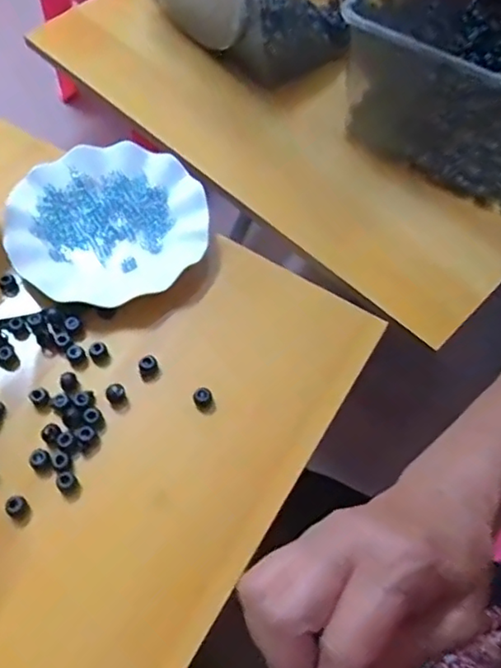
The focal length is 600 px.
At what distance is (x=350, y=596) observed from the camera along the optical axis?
0.795 feet

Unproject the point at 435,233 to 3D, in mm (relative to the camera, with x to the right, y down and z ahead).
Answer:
(180, -98, 593)

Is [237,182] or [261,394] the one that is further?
[237,182]

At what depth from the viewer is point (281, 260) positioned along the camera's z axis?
58.7cm

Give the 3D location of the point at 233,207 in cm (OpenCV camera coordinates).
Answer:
(-1.7, -12.6, 59.9)

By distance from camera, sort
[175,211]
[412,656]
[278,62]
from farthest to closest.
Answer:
[278,62], [175,211], [412,656]

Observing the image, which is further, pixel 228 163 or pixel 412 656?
pixel 228 163

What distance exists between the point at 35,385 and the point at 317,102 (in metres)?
0.502

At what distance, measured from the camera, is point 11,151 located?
2.189 feet

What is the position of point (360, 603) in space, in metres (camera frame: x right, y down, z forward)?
(0.043, 0.107, 0.241)

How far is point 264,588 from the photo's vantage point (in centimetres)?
25.2

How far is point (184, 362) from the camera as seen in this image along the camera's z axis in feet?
1.711

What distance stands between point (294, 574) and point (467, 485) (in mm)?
105

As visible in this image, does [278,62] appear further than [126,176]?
Yes

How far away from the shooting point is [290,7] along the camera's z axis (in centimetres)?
71.5

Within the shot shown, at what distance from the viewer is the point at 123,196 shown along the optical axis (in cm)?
58.1

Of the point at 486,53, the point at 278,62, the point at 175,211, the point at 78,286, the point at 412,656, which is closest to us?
the point at 412,656

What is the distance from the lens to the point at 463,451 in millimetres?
325

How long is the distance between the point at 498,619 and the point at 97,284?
1.401ft

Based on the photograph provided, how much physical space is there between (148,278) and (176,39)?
377mm

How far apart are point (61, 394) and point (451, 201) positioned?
42.9 cm

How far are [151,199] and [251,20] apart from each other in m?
0.315

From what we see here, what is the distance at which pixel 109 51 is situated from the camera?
68.6cm
